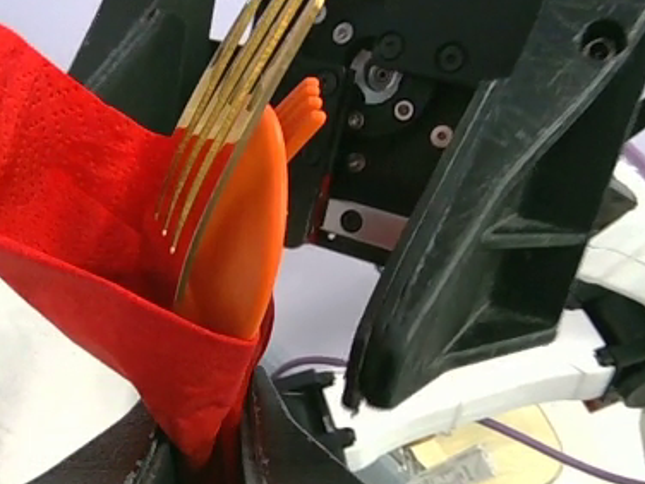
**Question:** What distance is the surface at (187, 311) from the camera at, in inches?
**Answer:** approx. 3.7 inches

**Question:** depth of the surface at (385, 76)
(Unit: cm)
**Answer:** approx. 17.1 centimeters

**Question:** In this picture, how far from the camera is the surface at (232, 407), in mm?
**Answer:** approx. 104 millimeters

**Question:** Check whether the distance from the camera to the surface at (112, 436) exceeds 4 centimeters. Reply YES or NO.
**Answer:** YES

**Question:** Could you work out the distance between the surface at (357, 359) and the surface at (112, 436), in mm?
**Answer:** approx. 38 millimeters

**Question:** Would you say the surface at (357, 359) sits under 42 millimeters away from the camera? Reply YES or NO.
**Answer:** NO

